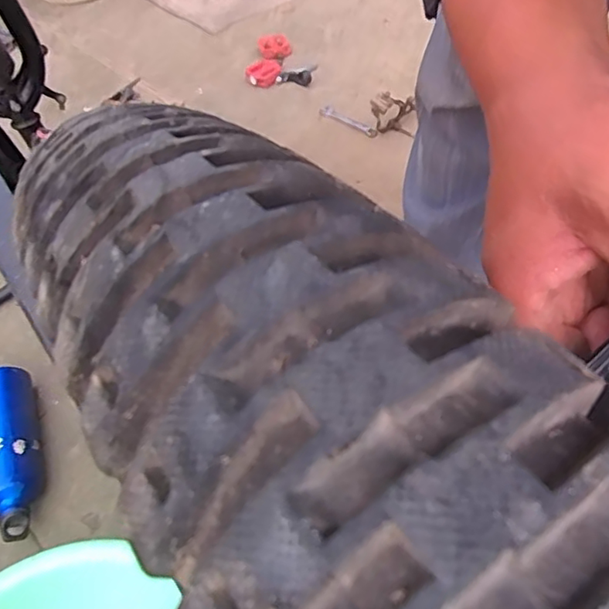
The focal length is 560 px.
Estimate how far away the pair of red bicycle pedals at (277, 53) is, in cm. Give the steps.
Opposite edges: (245, 68), (315, 68)
True span ≈ 16.9 cm
Span in pixels = 315 - 245 = 70 px
Depth = focal length · true span / span in pixels = 560 · 16.9 / 70 = 135.2 cm
